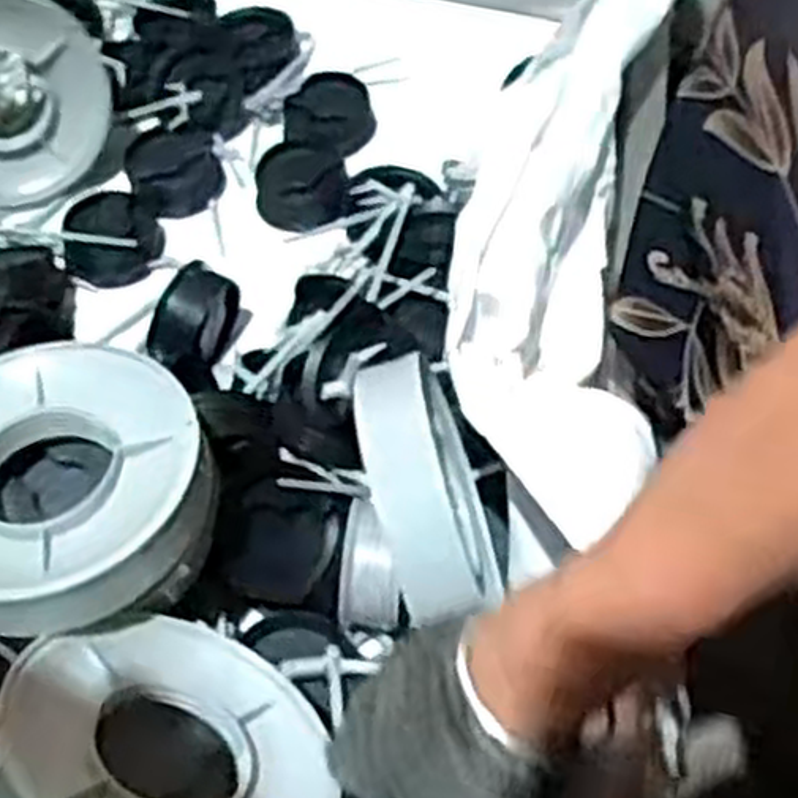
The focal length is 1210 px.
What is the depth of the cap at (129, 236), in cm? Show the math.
Endpoints: (64, 241), (165, 241)
True span ≈ 7.5 cm
Span in pixels = 165 − 64 = 101 px
Depth = focal length × true span / span in pixels = 1210 × 7.5 / 101 = 89.9 cm
